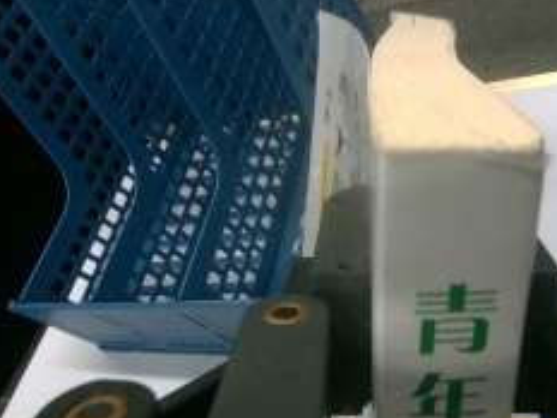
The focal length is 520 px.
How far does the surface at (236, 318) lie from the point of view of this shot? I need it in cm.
32.8 centimetres
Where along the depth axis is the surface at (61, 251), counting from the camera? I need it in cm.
46.3 centimetres
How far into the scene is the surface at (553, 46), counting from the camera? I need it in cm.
121.8 centimetres
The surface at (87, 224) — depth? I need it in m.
0.495 metres
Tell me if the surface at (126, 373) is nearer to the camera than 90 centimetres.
yes
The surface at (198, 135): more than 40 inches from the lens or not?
no
